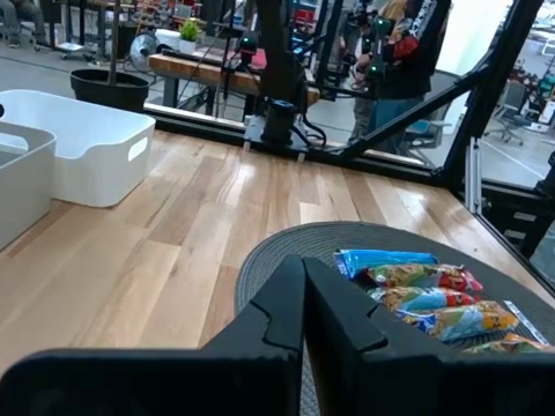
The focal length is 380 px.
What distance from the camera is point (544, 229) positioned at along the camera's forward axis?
2.587 feet

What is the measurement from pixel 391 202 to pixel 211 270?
0.386m

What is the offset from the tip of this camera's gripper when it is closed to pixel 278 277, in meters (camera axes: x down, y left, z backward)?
(-0.004, 0.009, 0.022)

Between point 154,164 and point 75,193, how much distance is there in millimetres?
171

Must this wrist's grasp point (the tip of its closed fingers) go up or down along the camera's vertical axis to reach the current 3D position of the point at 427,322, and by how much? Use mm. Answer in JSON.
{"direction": "down", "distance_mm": 81}

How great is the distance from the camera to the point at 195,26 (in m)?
2.076

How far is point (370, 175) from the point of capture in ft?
2.507

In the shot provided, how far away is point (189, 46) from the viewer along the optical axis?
205.1 centimetres

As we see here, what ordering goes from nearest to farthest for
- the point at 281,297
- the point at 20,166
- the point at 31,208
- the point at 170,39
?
1. the point at 281,297
2. the point at 20,166
3. the point at 31,208
4. the point at 170,39

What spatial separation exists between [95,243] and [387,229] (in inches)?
14.67

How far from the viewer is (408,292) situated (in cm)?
35.9

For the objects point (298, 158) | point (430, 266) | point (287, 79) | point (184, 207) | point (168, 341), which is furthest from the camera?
point (298, 158)

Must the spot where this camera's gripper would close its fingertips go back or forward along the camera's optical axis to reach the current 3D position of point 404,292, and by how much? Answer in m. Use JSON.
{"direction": "forward", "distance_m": 0.248}

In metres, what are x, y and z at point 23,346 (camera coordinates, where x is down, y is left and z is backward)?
(0.094, 0.173, -0.250)

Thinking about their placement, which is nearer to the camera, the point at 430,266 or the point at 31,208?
the point at 31,208

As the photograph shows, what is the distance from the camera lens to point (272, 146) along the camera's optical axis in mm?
732

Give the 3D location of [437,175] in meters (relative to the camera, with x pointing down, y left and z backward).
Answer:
(-0.067, -0.327, -0.767)

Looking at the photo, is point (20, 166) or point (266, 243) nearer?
point (20, 166)

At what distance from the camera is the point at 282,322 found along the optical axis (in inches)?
2.58

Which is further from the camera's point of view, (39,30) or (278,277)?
(39,30)

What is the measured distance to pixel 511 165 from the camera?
10.288 feet

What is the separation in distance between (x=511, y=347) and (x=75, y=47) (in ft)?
15.605

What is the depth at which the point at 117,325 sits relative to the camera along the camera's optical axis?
28.4 centimetres

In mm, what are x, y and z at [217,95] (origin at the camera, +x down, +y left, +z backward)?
(-568, 301, -1887)

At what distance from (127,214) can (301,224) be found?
21.7 cm

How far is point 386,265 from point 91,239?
0.999 feet

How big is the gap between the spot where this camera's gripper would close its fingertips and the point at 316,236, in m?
0.360
